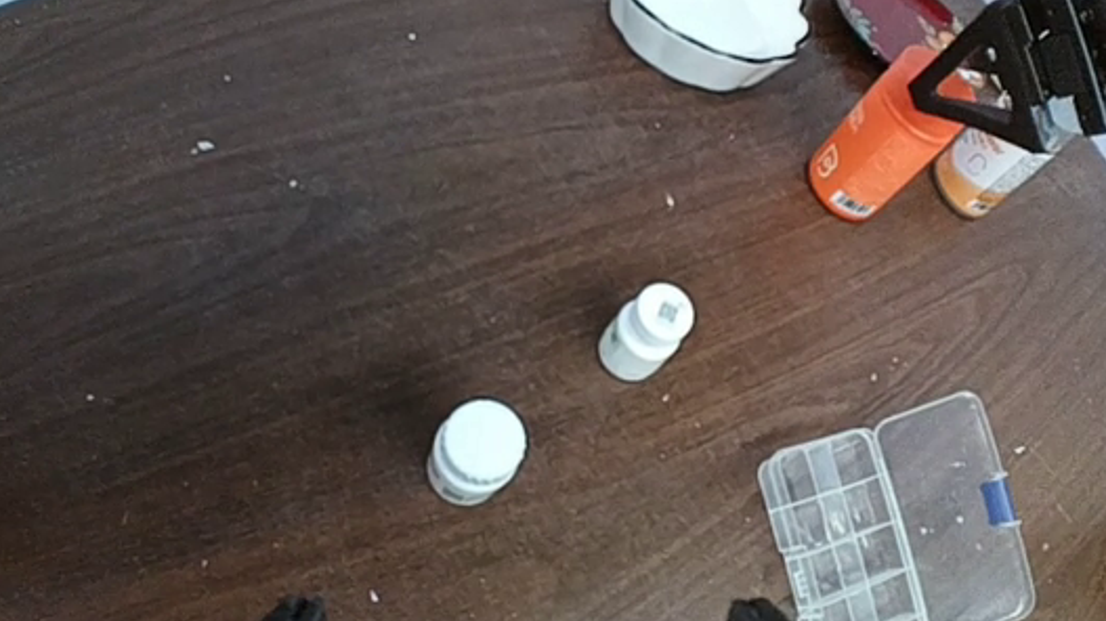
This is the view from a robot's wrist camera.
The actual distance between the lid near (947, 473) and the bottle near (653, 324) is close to 212 millimetres.
